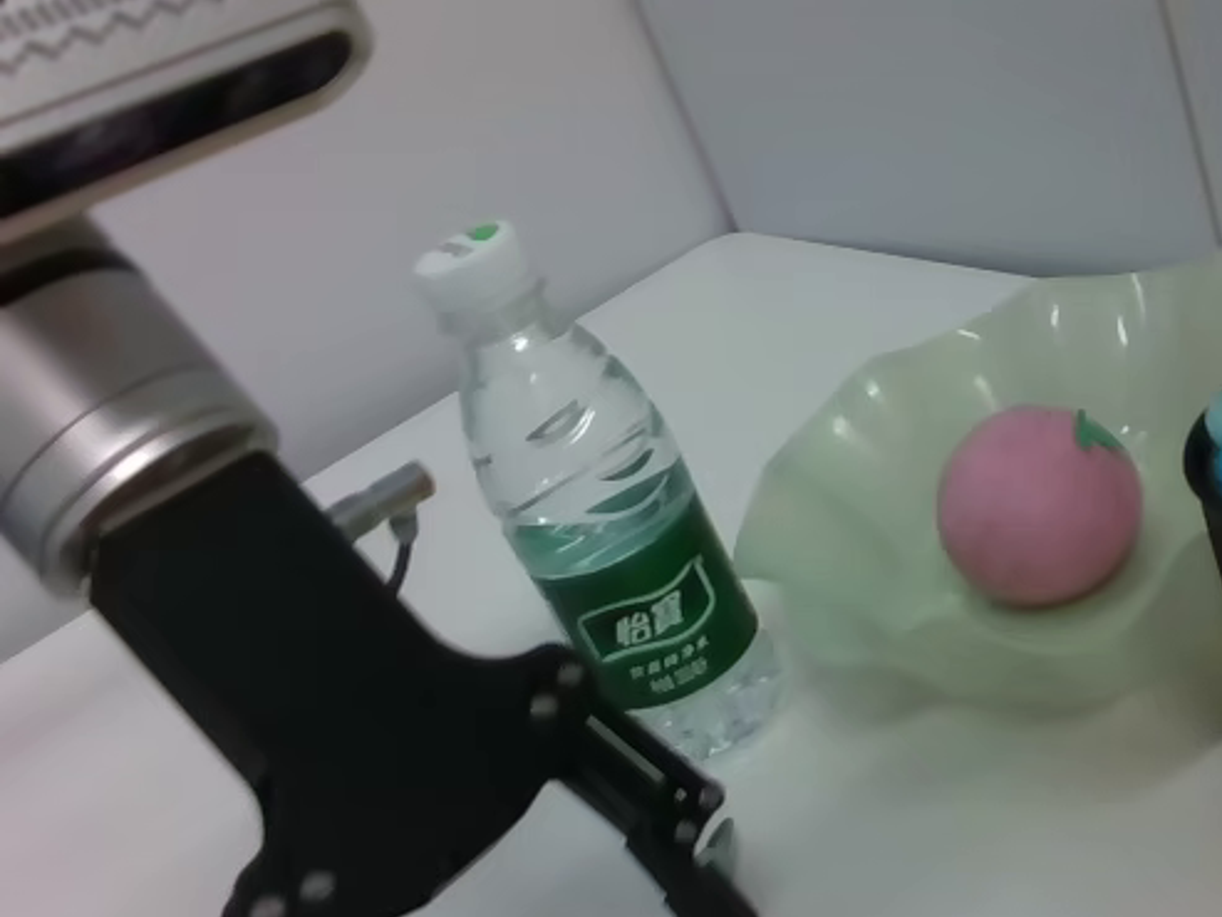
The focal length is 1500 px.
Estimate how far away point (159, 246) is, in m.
0.79
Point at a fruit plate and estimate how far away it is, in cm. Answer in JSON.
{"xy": [868, 526], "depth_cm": 51.8}
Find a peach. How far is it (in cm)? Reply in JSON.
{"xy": [1039, 506], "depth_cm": 45.3}
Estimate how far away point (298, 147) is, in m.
0.81
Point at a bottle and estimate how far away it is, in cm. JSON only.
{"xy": [606, 566], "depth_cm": 44.1}
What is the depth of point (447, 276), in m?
0.41
